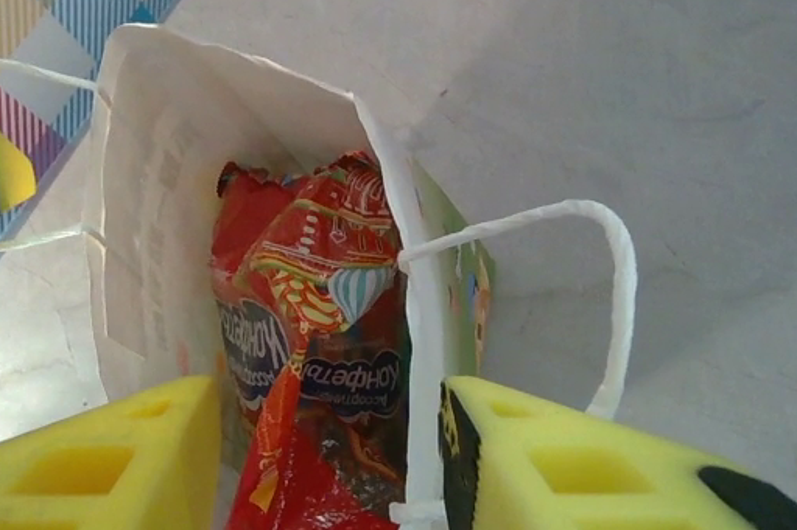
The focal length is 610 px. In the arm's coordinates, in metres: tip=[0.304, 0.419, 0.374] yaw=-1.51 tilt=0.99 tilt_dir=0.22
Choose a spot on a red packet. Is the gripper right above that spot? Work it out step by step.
Red packet: pixel (310, 271)
Where the gripper would land: (455, 493)
Error right in the picture ≈ -0.035 m
Error up in the picture ≈ 0.069 m
Picture right, in the arm's axes = (cos(yaw), sin(yaw)) = (cos(-1.51), sin(-1.51)) = (0.061, -0.998)
Picture up, in the arm's axes = (-sin(yaw), cos(yaw)) = (0.998, 0.061)
Move = error right · picture right + error up · picture up = -0.035 · (0.061, -0.998) + 0.069 · (0.998, 0.061) = (0.067, 0.039) m
New position = tip + move = (0.304, 0.419) + (0.067, 0.039) = (0.371, 0.458) m
Length of the move = √(0.067² + 0.039²) = 0.078 m
Lined up (within 0.02 m)? 0.078 ≥ 0.02, so no
